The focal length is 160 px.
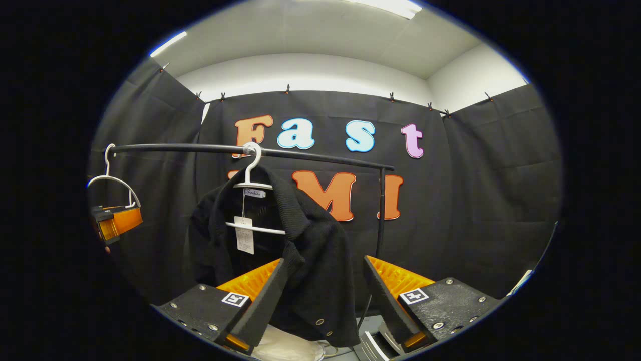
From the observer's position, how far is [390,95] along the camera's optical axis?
117.9cm

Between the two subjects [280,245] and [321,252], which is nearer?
[321,252]

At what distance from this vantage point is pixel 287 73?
1188 millimetres

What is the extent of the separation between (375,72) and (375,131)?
4.027 feet

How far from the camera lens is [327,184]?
3.086 feet

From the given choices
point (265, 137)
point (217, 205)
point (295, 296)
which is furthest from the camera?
point (265, 137)

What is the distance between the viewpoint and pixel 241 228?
323 millimetres

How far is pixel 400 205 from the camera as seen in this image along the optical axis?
97.9cm

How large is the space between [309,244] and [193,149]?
0.332 meters

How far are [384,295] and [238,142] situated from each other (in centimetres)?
120.1

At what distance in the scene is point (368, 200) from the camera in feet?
3.117

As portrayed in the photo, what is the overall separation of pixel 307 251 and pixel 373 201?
0.785m

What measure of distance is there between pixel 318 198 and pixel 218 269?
70.9 centimetres

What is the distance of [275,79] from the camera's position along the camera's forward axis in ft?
3.779

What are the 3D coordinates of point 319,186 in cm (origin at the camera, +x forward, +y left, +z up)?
(93.2, 1.5, -1.6)

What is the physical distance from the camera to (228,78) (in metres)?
1.128

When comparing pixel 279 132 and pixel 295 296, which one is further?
pixel 279 132

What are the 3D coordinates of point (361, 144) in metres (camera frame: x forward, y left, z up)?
(1.021, -0.261, 0.302)

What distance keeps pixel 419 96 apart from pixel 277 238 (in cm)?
236.7

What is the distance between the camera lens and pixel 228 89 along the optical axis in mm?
1107

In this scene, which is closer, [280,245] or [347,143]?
[280,245]

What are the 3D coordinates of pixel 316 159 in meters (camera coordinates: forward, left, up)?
(0.405, 0.015, 0.073)

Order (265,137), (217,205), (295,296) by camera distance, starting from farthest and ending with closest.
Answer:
(265,137) → (217,205) → (295,296)
